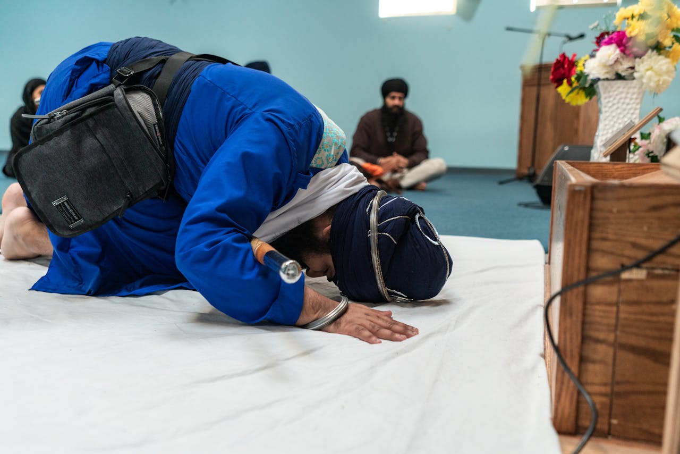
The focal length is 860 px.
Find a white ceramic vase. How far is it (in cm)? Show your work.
Pixel: (614, 111)
Edges: (594, 160), (628, 80)
Span in pixels = sqrt((628 - 594)**2 + (160 - 80)**2) = 87 px
Real span ~ 26.0 cm
Depth = focal length * real span / span in pixels = 860 * 26.0 / 87 = 257.0 cm
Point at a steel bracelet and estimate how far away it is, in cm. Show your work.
Pixel: (329, 316)
Edges: (305, 329), (349, 302)
Span in pixels = sqrt((349 - 305)**2 + (329 - 302)**2) = 52 px
Real span ~ 10.1 cm
Depth = focal length * real span / span in pixels = 860 * 10.1 / 52 = 167.0 cm
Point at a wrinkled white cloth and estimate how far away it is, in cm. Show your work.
Pixel: (312, 199)
Edges: (256, 236), (358, 171)
Span in pixels = sqrt((358 - 256)**2 + (236 - 171)**2) = 121 px
Real span ~ 25.9 cm
Depth = focal length * real span / span in pixels = 860 * 25.9 / 121 = 184.1 cm
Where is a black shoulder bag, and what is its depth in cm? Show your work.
Pixel: (101, 152)
Edges: (38, 215), (197, 56)
Span in pixels = sqrt((197 - 38)**2 + (215 - 56)**2) = 225 px
Real span ~ 46.5 cm
Depth = focal length * real span / span in pixels = 860 * 46.5 / 225 = 177.7 cm
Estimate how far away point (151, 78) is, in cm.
188.1
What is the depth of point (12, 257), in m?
2.359
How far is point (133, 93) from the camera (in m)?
1.824
